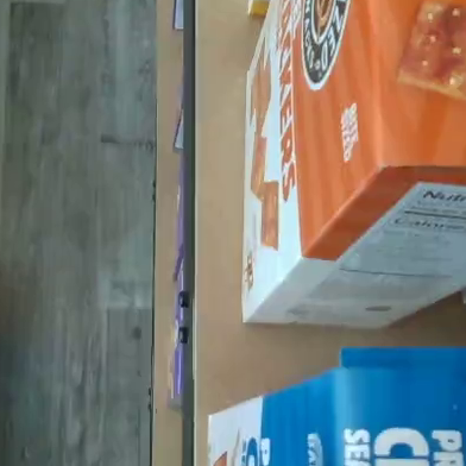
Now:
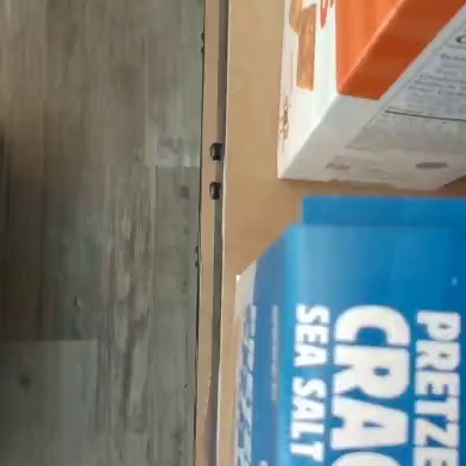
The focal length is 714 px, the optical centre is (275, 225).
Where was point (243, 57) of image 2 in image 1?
[209, 217]
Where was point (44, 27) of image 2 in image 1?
[0, 179]
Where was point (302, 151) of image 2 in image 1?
[267, 300]
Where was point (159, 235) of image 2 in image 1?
[111, 378]
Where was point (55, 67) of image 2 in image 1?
[9, 216]
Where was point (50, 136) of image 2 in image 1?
[2, 283]
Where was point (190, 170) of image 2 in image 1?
[143, 312]
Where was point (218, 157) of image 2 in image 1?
[185, 304]
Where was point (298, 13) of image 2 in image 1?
[260, 185]
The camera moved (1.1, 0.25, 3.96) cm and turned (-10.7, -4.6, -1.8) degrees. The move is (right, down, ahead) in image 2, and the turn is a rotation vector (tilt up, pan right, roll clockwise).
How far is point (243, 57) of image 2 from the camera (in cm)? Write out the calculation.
In image 1: (209, 217)
Lens distortion: small
Corrected for the turn = (209, 217) rotated by (10.7, 4.6, 1.8) degrees = (268, 81)
Parallax in x = 268 - 243 = 25 px
Pixels from centre = 268 - 275 = -7 px
Depth = (focal length * move right - pixels from centre * move ahead) / parallax = (714 * 1.1 - (-7) * 3.96) / 25 = (785.4 - (-27.72)) / 25 = 813.12 / 25 = 32.5 cm
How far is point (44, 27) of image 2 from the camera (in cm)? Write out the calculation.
In image 1: (0, 179)
Lens distortion: small
Corrected for the turn = (0, 179) rotated by (10.7, 4.6, 1.8) degrees = (60, 37)
Parallax in x = 60 - 44 = 16 px
Pixels from centre = 60 - 275 = -215 px
Depth = (focal length * move right - pixels from centre * move ahead) / parallax = (714 * 1.1 - (-215) * 3.96) / 16 = (785.4 - (-851.4)) / 16 = 1636.8 / 16 = 102.3 cm
